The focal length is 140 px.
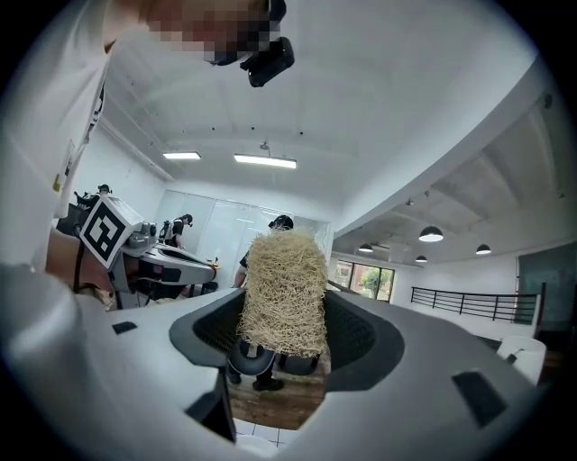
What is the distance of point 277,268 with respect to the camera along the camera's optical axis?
0.089 m

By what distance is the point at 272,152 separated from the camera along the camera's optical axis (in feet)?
10.056

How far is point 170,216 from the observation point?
3501mm

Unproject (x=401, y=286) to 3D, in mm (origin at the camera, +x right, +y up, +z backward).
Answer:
(5908, -3069, -5310)

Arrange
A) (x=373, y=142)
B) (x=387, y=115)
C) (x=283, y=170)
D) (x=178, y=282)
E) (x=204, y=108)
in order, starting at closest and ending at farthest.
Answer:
(x=178, y=282) < (x=387, y=115) < (x=373, y=142) < (x=204, y=108) < (x=283, y=170)

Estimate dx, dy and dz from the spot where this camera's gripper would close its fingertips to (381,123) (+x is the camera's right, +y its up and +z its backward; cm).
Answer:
(147.3, 160.0, -140.2)

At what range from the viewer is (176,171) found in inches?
154.06

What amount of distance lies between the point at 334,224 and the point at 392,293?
5747mm

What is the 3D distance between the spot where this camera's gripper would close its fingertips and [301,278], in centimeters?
3.3

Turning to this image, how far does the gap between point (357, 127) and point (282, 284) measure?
117.14 inches

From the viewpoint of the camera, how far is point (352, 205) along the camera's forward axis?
2448mm

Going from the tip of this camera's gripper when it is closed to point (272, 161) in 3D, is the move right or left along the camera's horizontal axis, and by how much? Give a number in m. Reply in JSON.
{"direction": "left", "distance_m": 0.205}

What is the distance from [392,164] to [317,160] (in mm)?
1873

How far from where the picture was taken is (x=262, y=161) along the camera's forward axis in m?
2.344

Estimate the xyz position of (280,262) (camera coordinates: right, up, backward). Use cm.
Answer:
(-0.3, -2.5, -9.1)

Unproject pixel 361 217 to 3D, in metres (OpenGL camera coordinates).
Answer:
(1.239, 0.140, -2.014)

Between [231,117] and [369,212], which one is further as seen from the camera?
[231,117]

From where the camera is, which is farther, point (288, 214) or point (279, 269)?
point (288, 214)

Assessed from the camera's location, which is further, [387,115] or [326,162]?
[326,162]

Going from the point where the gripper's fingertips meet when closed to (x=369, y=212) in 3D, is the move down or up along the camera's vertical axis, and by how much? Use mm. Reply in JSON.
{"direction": "up", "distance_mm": 258}

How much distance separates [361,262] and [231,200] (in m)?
6.049

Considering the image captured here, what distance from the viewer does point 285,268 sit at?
8.9 centimetres

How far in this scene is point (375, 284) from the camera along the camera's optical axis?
5.874 m

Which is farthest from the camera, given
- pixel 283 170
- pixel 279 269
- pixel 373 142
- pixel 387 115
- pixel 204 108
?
pixel 283 170

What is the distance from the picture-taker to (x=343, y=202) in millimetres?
3120

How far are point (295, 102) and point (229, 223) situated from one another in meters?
3.053

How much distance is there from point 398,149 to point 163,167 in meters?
5.871
